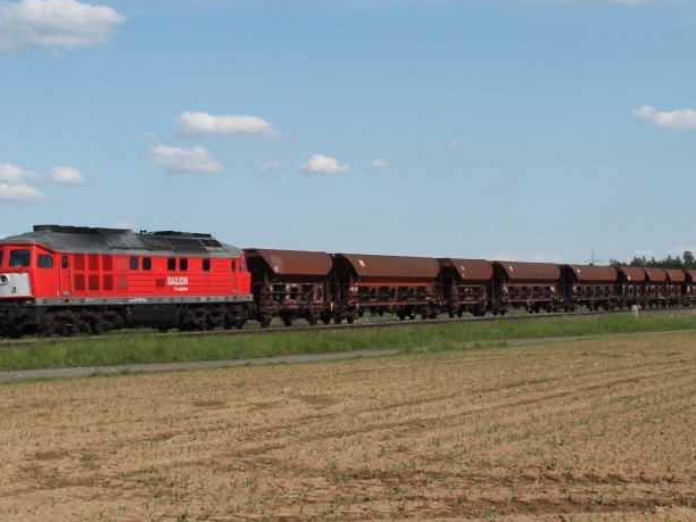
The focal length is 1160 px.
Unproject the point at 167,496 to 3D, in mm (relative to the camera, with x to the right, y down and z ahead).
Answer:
(-2230, 2909, 14607)

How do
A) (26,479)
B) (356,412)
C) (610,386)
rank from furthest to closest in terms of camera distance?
(610,386)
(356,412)
(26,479)

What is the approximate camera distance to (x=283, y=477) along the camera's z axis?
624 inches

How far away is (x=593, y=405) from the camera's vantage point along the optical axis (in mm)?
23907

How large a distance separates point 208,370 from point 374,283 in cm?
2647

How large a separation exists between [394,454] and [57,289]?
1092 inches

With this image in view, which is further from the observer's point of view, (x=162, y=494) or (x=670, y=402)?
(x=670, y=402)

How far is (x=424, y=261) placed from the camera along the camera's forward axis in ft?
209

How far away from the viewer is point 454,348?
4320 centimetres

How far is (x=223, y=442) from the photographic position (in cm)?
1900

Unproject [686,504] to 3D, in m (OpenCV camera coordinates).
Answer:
(3.95, 2.84, 13.69)

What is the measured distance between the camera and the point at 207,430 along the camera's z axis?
20.4 meters

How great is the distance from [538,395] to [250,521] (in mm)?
13967

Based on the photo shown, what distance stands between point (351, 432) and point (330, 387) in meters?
8.13

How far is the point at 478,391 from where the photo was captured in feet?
87.7

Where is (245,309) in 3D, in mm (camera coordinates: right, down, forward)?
(-4584, 2174, 52080)

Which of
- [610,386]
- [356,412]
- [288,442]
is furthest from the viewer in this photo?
[610,386]

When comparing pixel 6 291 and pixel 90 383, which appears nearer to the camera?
pixel 90 383

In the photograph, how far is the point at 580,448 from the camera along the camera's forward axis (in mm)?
17880

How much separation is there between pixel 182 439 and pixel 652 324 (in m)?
47.8

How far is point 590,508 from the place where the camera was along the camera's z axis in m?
13.5

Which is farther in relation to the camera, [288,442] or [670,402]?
[670,402]

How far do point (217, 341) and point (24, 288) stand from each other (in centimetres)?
769
